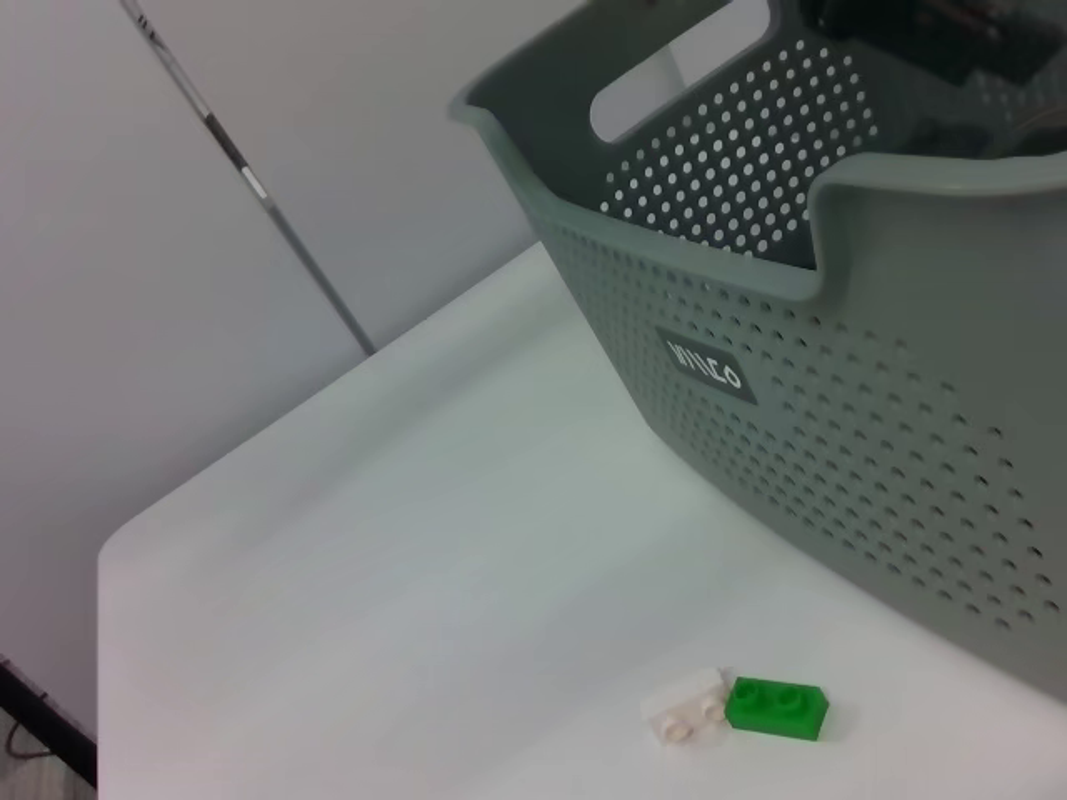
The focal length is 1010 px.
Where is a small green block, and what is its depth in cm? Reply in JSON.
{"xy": [764, 707], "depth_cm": 34.5}
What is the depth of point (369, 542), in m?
0.573
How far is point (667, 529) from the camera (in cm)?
45.7
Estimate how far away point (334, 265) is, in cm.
78.3
